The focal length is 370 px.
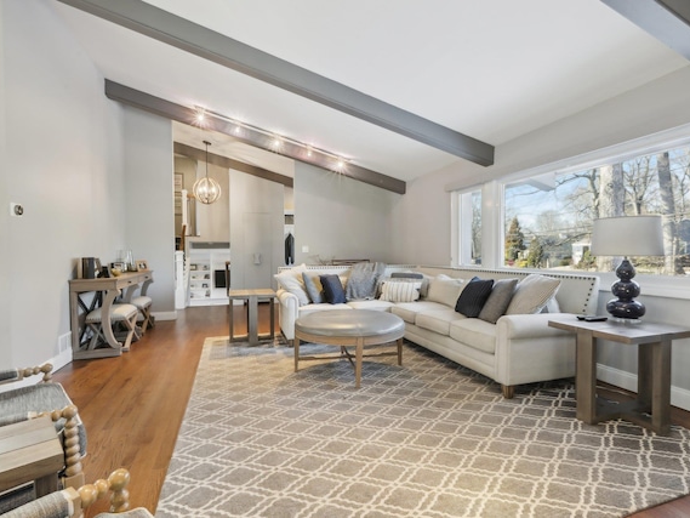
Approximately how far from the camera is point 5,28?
2.84m

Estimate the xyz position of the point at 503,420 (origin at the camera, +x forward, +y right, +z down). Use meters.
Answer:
(2.39, 1.02, 1.03)

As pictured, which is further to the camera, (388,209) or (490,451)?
(388,209)

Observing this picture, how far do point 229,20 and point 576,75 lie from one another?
2.79 m

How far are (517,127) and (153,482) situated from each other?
13.1ft

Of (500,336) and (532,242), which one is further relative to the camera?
(532,242)

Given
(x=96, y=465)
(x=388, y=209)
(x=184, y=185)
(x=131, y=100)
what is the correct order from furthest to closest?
(x=184, y=185) → (x=388, y=209) → (x=131, y=100) → (x=96, y=465)

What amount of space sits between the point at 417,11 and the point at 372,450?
2757 mm

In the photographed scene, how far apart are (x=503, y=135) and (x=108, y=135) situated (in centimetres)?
508

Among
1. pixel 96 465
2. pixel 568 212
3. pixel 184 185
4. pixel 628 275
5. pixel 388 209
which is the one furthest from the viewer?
pixel 184 185

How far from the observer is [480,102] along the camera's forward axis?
11.1 feet

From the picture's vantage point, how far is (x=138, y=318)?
574cm

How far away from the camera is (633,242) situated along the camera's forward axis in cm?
229

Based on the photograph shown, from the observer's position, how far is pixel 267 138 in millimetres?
5747

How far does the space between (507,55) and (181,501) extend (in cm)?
332

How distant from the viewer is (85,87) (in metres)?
4.44

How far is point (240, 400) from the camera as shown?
2722mm

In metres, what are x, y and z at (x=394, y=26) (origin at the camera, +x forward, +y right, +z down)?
(2.69, 0.36, -1.68)

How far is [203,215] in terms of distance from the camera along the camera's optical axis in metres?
8.36

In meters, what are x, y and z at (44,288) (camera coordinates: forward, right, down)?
(3.42, -2.75, 0.27)

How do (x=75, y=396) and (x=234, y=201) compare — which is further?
(x=234, y=201)

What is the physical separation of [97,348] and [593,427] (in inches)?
187

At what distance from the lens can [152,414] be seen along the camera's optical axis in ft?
8.34
